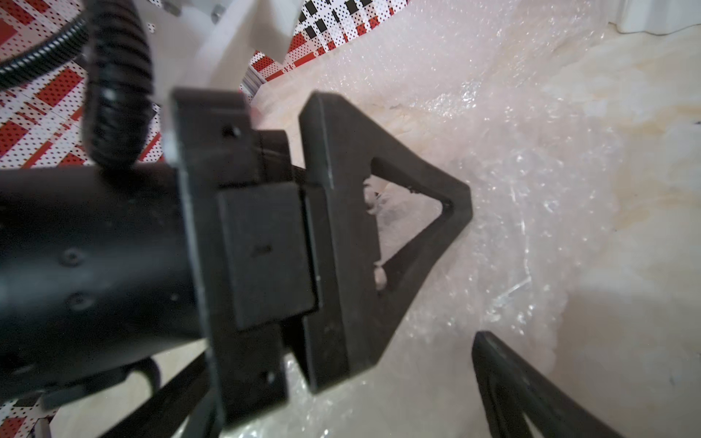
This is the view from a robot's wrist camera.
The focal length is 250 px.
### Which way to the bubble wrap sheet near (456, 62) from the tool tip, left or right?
Should be right.

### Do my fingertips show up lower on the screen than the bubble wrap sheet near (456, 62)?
Yes.

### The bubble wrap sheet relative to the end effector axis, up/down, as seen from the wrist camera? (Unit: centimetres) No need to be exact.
The bubble wrap sheet is 11 centimetres up.

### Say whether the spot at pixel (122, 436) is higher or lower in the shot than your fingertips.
In the shot, the spot at pixel (122, 436) appears lower than the fingertips.

